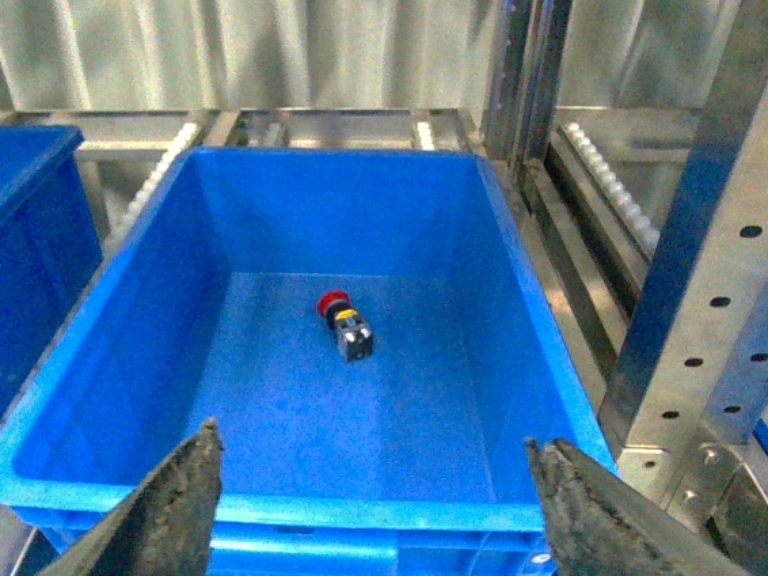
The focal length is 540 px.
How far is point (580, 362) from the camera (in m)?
0.59
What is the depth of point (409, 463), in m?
0.48
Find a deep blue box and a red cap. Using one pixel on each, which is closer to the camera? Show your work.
Deep blue box: pixel (419, 540), depth ~ 26.6 cm
Red cap: pixel (338, 295), depth ~ 62.7 cm
Depths: 26.6 < 62.7
Closer: deep blue box
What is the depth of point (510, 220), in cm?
48.9
